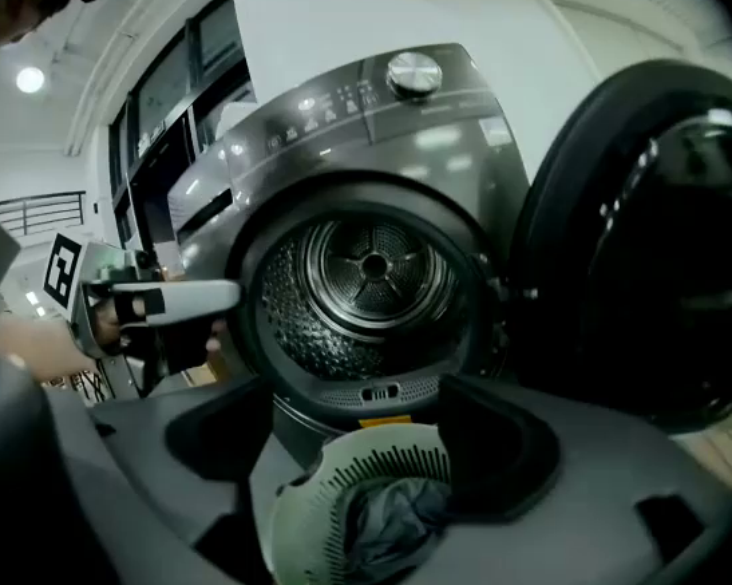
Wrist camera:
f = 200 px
Checking: how far is the perforated steel drum at 366,271 from my camera right now?
Depth: 0.743m.
How far into the scene is the spot at pixel 336,176, counting from the camera?
Roughly 0.219m.
The spot at pixel 462,273 nearer to the lens than the spot at pixel 178,295?
No
What's the range from the camera to the spot at pixel 489,172?
Somewhere near 0.198m.
